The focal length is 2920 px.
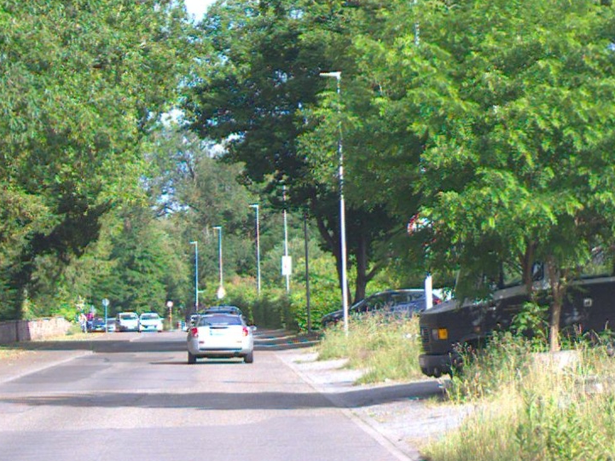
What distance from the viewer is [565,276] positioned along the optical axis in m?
42.2

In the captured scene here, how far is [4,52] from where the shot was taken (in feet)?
217

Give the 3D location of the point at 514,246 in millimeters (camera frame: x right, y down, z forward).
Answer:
(2851, 222, 40500)

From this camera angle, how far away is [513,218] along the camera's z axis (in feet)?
125

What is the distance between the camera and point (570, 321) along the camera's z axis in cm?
4040

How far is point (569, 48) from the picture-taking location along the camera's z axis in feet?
126

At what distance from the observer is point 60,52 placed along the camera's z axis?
218 ft

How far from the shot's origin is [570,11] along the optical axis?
131 feet

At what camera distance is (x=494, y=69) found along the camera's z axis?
38.7m

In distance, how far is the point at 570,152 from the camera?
3890 centimetres
